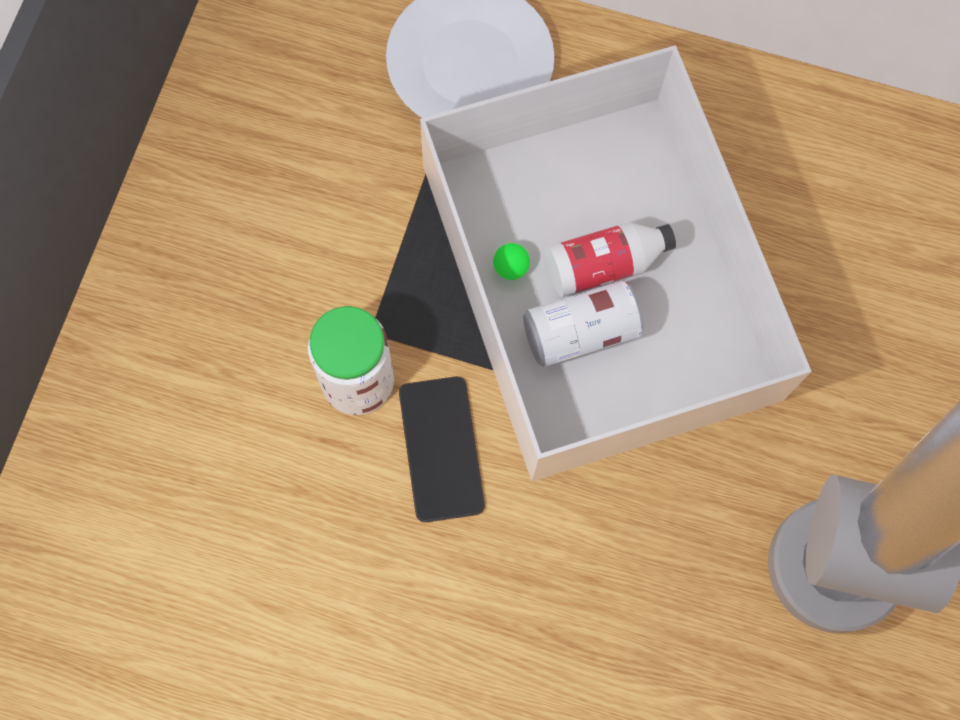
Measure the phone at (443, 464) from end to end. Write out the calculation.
Real size ≈ 15.6 cm
Edge pixels: (431, 380), (451, 518)
Size in pixels = √((451 − 431)² + (518 − 380)²) = 139 px
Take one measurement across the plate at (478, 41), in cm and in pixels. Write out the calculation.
Real size ≈ 20.0 cm
Edge pixels: (387, 68), (544, 23)
Size in pixels = √((544 − 387)² + (68 − 23)²) = 163 px
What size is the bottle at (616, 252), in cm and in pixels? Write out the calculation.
Real size ≈ 14.8 cm
Edge pixels: (550, 273), (674, 235)
Size in pixels = √((674 − 550)² + (273 − 235)²) = 130 px
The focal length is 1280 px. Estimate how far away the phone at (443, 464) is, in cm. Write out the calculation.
Distance from the camera = focal length × real size / size in pixels = 1280 × 15.6 / 139 = 143.7 cm
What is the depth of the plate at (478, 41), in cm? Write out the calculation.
Distance from the camera = focal length × real size / size in pixels = 1280 × 20.0 / 163 = 157.1 cm
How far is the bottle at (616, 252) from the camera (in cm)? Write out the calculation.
Distance from the camera = focal length × real size / size in pixels = 1280 × 14.8 / 130 = 145.7 cm
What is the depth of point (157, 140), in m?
1.52
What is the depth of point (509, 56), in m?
1.55
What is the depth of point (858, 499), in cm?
118.5
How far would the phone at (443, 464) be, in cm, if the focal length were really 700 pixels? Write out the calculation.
Distance from the camera = focal length × real size / size in pixels = 700 × 15.6 / 139 = 78.6 cm
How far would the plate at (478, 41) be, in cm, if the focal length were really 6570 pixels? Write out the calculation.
Distance from the camera = focal length × real size / size in pixels = 6570 × 20.0 / 163 = 806.1 cm
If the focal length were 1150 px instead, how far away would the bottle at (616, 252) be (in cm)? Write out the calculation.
Distance from the camera = focal length × real size / size in pixels = 1150 × 14.8 / 130 = 130.9 cm
